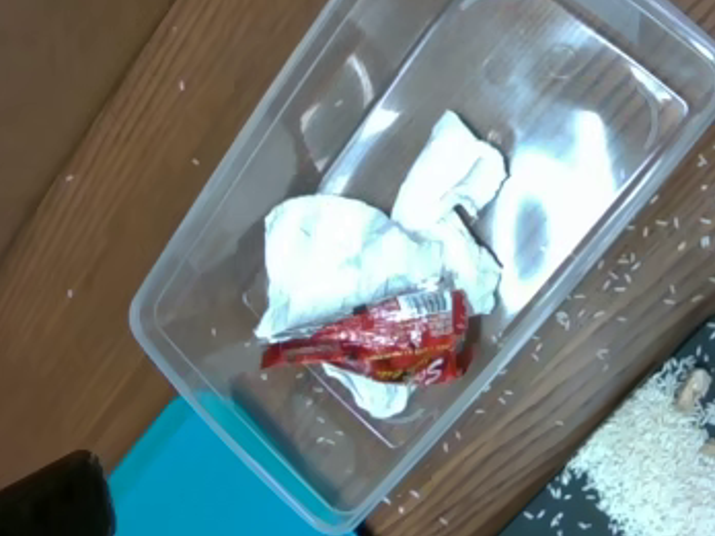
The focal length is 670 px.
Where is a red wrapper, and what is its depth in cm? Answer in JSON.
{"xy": [393, 341], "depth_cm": 41.5}
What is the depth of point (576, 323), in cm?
40.8
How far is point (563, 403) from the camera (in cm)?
41.3
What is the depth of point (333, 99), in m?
0.423
